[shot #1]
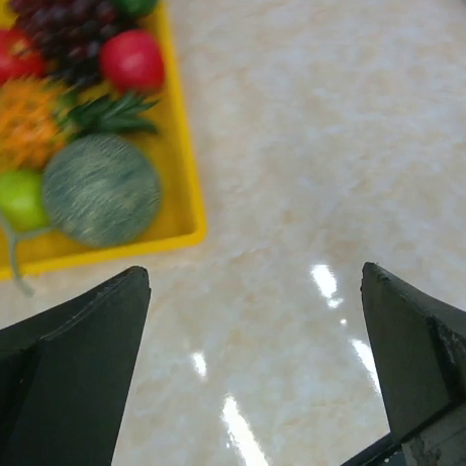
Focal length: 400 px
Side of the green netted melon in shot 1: left.
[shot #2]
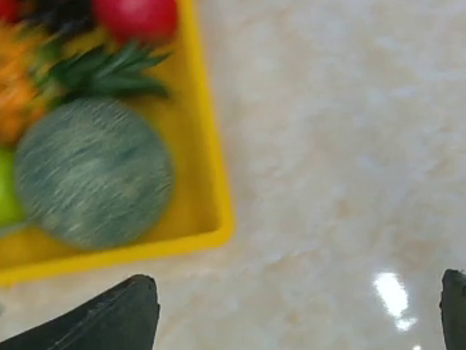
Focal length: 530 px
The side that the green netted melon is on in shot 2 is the left.
